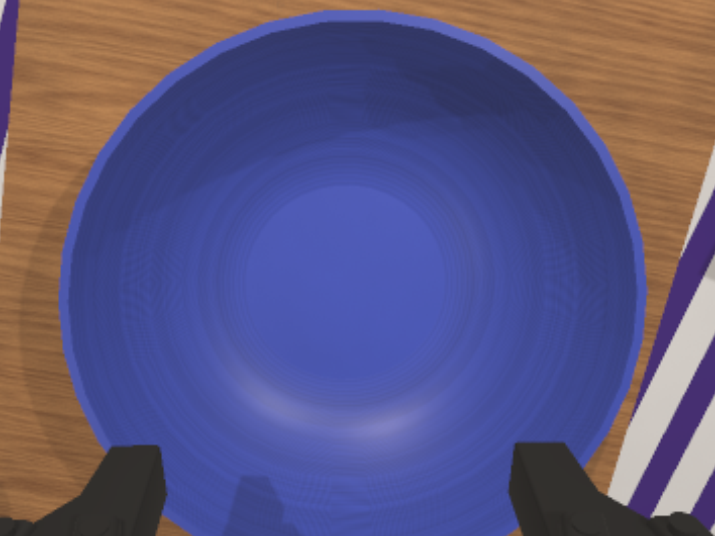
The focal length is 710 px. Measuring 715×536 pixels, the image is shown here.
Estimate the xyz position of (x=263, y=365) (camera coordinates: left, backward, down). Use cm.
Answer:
(3.7, -27.2, 3.8)

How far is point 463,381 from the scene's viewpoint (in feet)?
0.890

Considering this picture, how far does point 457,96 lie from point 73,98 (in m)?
0.137

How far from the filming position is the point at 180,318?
25.6 centimetres

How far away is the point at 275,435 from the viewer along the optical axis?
267 millimetres

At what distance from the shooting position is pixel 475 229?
10.39 inches

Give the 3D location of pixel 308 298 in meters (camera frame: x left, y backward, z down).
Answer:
(0.019, -0.269, 0.012)

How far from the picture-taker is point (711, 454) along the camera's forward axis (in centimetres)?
29.8

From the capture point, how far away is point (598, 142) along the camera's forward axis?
0.700 ft

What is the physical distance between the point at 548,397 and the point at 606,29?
13.3 centimetres

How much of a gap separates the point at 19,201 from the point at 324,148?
0.116 m

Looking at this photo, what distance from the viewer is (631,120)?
10.54 inches

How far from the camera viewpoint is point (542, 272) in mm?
254
